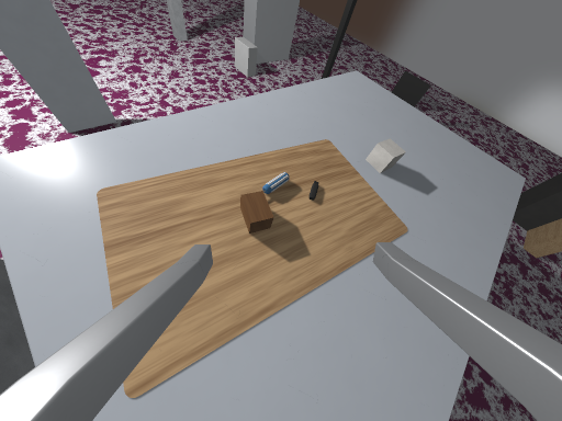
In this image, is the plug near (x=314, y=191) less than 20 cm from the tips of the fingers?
no
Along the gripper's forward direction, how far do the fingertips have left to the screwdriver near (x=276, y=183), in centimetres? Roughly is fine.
around 28 cm
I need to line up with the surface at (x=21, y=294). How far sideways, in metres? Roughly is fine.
0.32 m to the left
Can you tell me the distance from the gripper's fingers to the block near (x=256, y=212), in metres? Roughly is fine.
around 0.21 m
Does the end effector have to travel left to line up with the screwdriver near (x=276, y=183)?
yes
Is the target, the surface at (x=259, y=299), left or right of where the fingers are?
left
